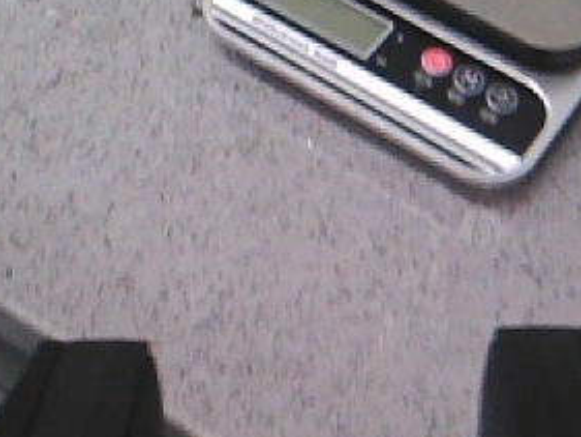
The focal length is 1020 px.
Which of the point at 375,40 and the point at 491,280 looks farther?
the point at 375,40

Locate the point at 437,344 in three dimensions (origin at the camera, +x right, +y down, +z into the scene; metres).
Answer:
(0.050, 0.043, 0.354)

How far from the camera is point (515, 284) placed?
1.204 feet

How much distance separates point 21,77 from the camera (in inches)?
15.95

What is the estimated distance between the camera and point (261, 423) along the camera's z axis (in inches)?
13.28

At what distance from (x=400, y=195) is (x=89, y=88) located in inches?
5.14

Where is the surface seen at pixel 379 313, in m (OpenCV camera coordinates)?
(0.031, 0.033, 0.359)

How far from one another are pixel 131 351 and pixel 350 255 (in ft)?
0.827

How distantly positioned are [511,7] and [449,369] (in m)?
0.141

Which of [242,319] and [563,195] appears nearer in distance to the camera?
[242,319]

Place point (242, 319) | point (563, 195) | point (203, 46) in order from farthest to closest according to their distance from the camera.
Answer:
point (203, 46), point (563, 195), point (242, 319)

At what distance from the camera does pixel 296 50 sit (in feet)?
1.287

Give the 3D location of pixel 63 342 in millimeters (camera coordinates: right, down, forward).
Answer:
(-27, 14, 122)

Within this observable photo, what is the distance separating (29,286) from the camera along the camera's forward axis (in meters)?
0.359

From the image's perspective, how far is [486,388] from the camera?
0.121 meters

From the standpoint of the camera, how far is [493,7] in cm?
38.8

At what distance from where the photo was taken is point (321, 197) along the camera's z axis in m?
0.382

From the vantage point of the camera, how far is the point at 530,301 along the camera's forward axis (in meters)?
0.364

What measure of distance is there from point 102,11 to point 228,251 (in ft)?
0.418

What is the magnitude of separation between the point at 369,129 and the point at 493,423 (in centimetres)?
29.0

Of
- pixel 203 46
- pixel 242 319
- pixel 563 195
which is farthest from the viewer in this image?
pixel 203 46

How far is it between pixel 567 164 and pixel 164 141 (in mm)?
157
